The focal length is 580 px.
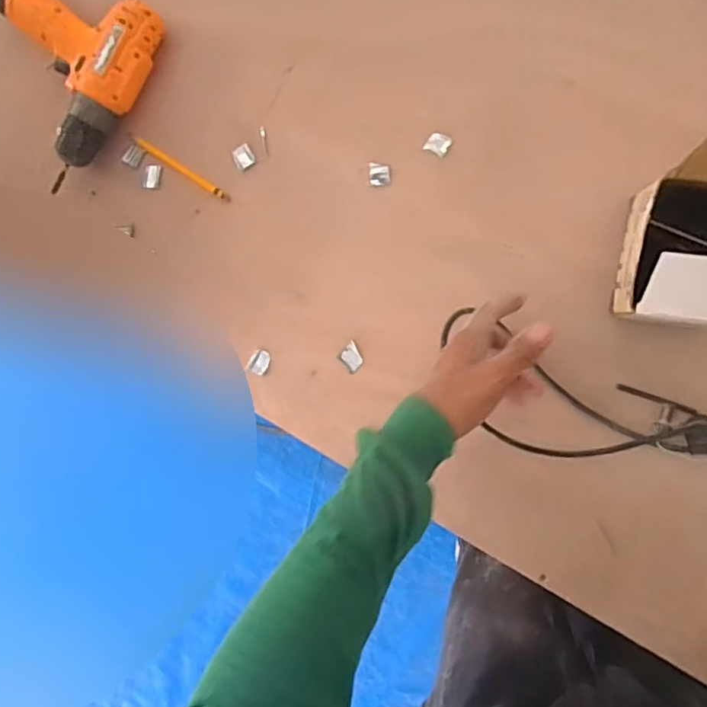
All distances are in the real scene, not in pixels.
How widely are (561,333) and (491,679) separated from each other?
13.41 inches

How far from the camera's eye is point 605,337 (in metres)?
0.57

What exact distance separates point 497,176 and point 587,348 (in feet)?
0.65

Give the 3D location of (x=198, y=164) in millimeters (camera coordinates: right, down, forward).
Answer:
(-169, -207, 630)

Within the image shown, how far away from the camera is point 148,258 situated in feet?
2.09

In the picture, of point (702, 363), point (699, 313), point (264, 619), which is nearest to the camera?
point (264, 619)

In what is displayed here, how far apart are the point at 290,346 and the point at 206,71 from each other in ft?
1.04

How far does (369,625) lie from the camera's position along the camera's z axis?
0.42 meters

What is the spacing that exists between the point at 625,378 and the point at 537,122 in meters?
0.27

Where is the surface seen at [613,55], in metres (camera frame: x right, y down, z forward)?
(0.258, -0.296, 0.557)

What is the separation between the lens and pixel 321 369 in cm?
62.5

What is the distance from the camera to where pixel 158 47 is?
0.62 meters

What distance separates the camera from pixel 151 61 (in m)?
0.61

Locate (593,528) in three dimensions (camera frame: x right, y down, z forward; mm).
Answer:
(248, 180, 594)

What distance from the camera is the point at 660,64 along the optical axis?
549 millimetres

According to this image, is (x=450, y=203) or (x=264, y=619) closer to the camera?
(x=264, y=619)

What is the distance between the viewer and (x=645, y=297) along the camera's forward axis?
1.630 ft

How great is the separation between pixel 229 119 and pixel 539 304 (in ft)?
1.26

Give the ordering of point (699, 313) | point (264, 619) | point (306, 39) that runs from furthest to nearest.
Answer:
point (306, 39)
point (699, 313)
point (264, 619)

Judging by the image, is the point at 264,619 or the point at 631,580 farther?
the point at 631,580

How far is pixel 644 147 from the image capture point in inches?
21.97

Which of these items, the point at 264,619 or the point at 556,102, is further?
the point at 556,102

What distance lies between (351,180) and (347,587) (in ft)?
1.32
